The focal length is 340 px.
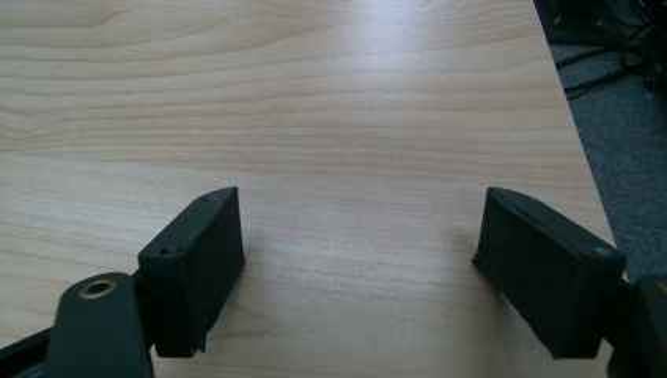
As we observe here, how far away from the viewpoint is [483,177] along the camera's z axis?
118 millimetres

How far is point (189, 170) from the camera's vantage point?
0.119m

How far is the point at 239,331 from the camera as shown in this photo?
0.309ft

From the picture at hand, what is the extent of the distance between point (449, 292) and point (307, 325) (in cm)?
4.2

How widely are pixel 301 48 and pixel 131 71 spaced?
0.239ft

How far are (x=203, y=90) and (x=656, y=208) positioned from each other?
3.518ft

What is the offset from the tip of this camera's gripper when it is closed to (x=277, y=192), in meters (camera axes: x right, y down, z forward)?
(-0.027, -0.005, 0.003)

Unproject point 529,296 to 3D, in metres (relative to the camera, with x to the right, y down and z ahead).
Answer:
(0.041, 0.023, 0.072)

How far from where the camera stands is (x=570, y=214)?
11.0 cm

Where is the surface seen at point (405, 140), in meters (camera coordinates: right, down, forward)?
(0.026, -0.017, 0.126)

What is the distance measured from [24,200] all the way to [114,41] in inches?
3.18

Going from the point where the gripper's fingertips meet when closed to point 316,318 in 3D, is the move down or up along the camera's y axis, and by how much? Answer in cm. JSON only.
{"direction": "down", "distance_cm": 3.0}

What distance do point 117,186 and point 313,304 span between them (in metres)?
0.079

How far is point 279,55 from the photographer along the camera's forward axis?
0.486 feet

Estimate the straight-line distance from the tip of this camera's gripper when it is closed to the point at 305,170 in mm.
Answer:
23

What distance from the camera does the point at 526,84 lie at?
13.9cm

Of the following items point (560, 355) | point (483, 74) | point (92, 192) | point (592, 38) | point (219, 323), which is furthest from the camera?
point (592, 38)

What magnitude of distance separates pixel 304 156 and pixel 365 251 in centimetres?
4.1

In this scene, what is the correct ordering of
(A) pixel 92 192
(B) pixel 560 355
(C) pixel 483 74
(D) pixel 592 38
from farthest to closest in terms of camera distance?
(D) pixel 592 38
(C) pixel 483 74
(A) pixel 92 192
(B) pixel 560 355

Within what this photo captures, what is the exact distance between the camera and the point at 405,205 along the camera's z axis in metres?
0.113

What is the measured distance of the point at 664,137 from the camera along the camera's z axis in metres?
0.917

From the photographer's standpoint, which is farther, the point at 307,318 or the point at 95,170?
the point at 95,170

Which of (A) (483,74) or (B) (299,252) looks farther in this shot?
(A) (483,74)

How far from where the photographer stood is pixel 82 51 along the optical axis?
15.0cm

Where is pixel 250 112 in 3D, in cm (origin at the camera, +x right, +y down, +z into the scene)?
(-3.2, -2.9, 13.3)

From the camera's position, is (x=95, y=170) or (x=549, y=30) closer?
(x=95, y=170)

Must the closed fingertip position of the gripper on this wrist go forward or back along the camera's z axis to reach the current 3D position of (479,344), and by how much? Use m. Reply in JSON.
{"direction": "back", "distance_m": 0.020}
